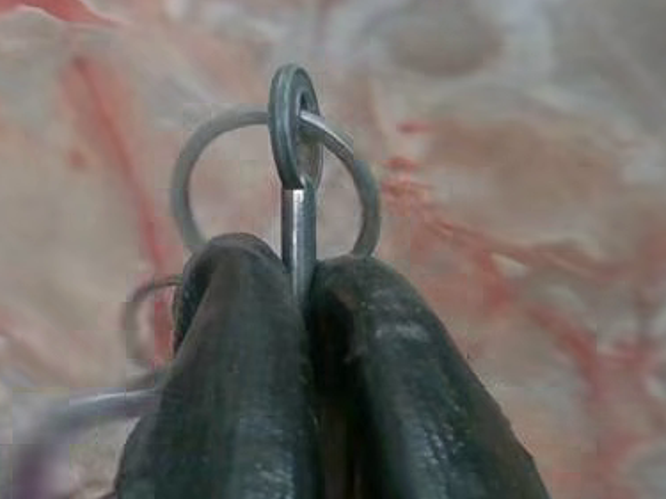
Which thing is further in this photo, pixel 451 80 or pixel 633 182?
pixel 633 182

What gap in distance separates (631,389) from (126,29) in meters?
0.47

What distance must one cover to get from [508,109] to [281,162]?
33.9cm

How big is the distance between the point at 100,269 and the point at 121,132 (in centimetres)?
9.5

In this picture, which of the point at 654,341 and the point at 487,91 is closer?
the point at 487,91

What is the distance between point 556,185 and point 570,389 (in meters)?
0.19

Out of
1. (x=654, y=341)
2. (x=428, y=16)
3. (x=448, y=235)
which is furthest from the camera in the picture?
(x=654, y=341)

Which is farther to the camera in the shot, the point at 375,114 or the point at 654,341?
the point at 654,341

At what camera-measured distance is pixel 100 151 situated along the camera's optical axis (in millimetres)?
380

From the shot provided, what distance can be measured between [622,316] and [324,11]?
12.57 inches

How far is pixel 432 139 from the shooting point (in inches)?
16.38

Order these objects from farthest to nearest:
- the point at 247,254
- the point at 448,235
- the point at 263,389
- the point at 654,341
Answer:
1. the point at 654,341
2. the point at 448,235
3. the point at 247,254
4. the point at 263,389

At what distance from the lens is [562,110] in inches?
16.68

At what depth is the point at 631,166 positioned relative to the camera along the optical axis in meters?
0.46

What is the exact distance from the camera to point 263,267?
8.4 centimetres

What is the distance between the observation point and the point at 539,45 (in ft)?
1.30

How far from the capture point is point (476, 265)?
47.9cm

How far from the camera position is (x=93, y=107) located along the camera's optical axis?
365mm

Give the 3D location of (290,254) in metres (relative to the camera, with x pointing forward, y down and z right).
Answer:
(0.094, 0.001, -0.006)

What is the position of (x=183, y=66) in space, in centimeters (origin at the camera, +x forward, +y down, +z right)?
(36.3, -9.5, -7.8)

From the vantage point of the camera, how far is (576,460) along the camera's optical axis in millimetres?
632

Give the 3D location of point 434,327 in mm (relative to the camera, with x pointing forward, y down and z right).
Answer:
(76, 8, 10)

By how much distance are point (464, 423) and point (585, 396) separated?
0.56 meters
